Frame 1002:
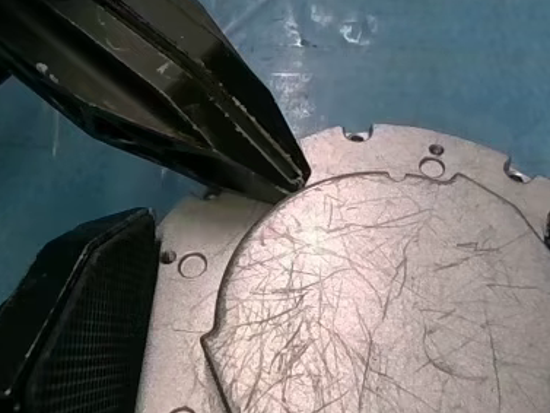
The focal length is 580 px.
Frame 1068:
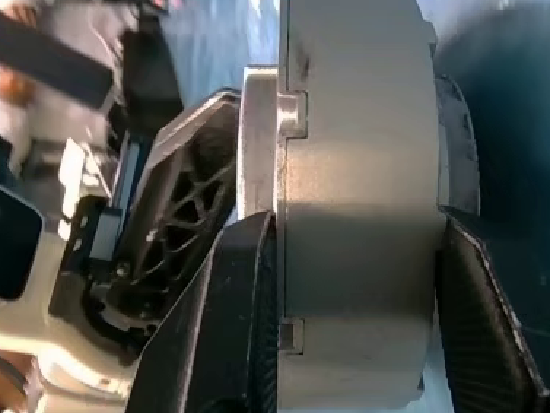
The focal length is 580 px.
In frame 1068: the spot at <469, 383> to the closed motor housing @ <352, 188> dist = 1.2 inches
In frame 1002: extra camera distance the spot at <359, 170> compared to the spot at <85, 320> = 1.2 inches
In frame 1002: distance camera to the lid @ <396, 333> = 3.1 inches
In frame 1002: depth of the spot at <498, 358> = 3.1 inches
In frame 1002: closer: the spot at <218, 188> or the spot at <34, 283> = The spot at <34, 283>
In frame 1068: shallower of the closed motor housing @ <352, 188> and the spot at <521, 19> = The closed motor housing @ <352, 188>
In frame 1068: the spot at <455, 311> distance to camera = 3.2 inches
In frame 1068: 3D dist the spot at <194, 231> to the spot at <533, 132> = 3.8 inches
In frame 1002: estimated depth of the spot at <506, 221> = 3.6 inches
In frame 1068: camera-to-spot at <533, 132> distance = 4.3 inches
